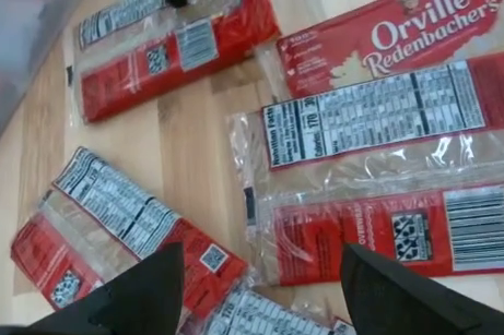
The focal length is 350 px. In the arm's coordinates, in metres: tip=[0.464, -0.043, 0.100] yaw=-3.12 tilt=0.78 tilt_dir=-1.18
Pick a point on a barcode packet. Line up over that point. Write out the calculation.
Barcode packet: pixel (437, 127)
Spot straight below the gripper: (307, 289)
Error right in the image ≈ 0.075 m
Error up in the image ≈ 0.075 m
Image right, in the arm's axes = (cos(yaw), sin(yaw)) = (cos(-3.12), sin(-3.12)) = (-1.000, -0.022)
Image up, in the arm's axes = (-sin(yaw), cos(yaw)) = (0.022, -1.000)
Move = error right · image right + error up · image up = 0.075 · (-1.000, -0.022) + 0.075 · (0.022, -1.000) = (-0.073, -0.077) m
New position = tip + move = (0.464, -0.043) + (-0.073, -0.077) = (0.391, -0.120) m
Distance to move = √((-0.073)² + (-0.077)²) = 0.106 m
Lined up already (within 0.02 m)? 0.106 ≥ 0.02, so no
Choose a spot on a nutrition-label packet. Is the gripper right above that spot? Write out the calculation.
Nutrition-label packet: pixel (420, 104)
Spot straight below the gripper: (307, 289)
Error right in the image ≈ 0.069 m
Error up in the image ≈ 0.090 m
Image right, in the arm's axes = (cos(yaw), sin(yaw)) = (cos(-3.12), sin(-3.12)) = (-1.000, -0.022)
Image up, in the arm's axes = (-sin(yaw), cos(yaw)) = (0.022, -1.000)
Move = error right · image right + error up · image up = 0.069 · (-1.000, -0.022) + 0.090 · (0.022, -1.000) = (-0.067, -0.092) m
New position = tip + move = (0.464, -0.043) + (-0.067, -0.092) = (0.397, -0.135) m
Distance to move = √((-0.067)² + (-0.092)²) = 0.114 m
Lined up (within 0.02 m)? 0.114 ≥ 0.02, so no
